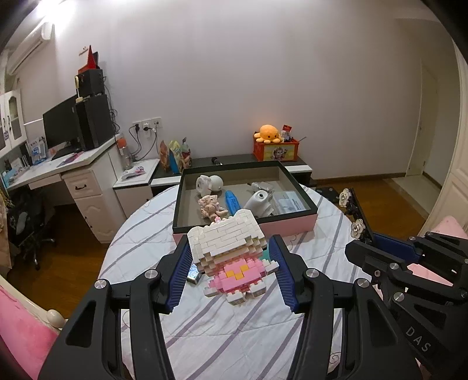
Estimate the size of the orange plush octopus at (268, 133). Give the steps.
Actual size ≈ 19.3 cm
Edges: (253, 134), (279, 133)
Size in the image = √((279 − 253)² + (134 − 133)²) = 26 px
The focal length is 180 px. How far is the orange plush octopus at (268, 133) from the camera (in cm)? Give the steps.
Distance = focal length × actual size / size in the image = 180 × 19.3 / 26 = 133.6 cm
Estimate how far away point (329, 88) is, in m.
1.242
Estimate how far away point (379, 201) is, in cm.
149.4
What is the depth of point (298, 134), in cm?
147.3
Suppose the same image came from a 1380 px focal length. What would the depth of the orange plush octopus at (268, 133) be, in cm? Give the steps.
Distance = focal length × actual size / size in the image = 1380 × 19.3 / 26 = 1024.4 cm
